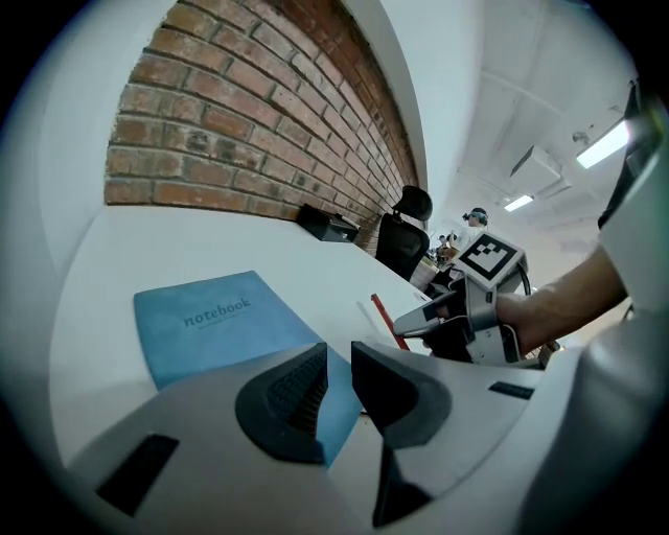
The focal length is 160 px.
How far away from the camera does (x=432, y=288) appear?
1071 millimetres

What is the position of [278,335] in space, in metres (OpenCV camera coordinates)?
(-0.060, 0.072, 0.148)

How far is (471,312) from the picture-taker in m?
0.130

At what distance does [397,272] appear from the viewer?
1.071 m

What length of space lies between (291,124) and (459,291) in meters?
0.528

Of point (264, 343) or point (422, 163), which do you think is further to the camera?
point (422, 163)

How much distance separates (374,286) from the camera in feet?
1.346

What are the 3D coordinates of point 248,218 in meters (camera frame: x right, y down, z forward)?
(-0.243, -0.127, 0.390)

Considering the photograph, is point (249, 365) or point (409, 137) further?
point (409, 137)

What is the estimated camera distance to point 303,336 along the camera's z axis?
6.37 inches

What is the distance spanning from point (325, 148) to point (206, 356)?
0.613 meters

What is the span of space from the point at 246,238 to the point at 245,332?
22.9 cm

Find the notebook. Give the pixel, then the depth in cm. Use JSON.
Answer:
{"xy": [208, 320], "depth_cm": 12.0}

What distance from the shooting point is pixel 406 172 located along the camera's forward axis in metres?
1.104

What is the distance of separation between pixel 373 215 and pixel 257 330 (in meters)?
1.102

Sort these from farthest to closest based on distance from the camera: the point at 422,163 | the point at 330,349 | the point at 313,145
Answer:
1. the point at 422,163
2. the point at 313,145
3. the point at 330,349

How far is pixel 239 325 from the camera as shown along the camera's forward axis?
13.5 cm

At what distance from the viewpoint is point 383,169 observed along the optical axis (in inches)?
32.66
